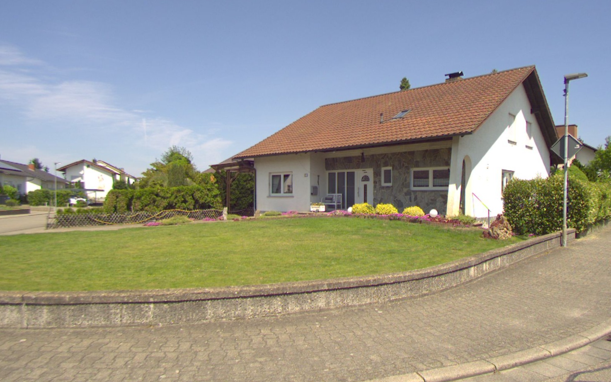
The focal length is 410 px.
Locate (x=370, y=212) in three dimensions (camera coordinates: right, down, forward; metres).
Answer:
(2.82, 0.87, 17.60)

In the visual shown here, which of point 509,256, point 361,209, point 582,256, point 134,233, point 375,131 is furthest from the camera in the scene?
point 375,131

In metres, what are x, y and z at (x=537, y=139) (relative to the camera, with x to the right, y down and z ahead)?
(13.29, -2.85, 23.07)

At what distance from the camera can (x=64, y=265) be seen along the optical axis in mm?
8630

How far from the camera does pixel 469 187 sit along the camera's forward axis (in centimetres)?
1671

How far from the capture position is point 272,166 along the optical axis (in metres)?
23.6

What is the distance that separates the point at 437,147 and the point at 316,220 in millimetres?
6332

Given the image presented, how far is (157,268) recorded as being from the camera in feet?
26.9

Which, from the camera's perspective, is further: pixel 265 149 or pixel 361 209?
pixel 265 149

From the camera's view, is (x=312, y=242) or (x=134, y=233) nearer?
(x=312, y=242)

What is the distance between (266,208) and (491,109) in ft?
42.6

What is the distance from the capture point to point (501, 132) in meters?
18.8

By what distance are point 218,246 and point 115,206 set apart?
1519cm

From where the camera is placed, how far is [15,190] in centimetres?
5153

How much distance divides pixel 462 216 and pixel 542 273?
7.47 metres

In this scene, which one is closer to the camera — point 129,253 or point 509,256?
point 509,256

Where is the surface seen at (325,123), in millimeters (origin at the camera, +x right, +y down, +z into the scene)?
(1172, -3838, 24394)

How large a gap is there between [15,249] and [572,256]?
14.1m

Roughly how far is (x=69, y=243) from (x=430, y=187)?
549 inches

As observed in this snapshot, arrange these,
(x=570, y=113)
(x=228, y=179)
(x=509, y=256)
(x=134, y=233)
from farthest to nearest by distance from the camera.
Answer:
1. (x=228, y=179)
2. (x=134, y=233)
3. (x=570, y=113)
4. (x=509, y=256)

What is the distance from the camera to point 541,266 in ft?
28.3

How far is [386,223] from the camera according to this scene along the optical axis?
14921 millimetres

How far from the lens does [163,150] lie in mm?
52649
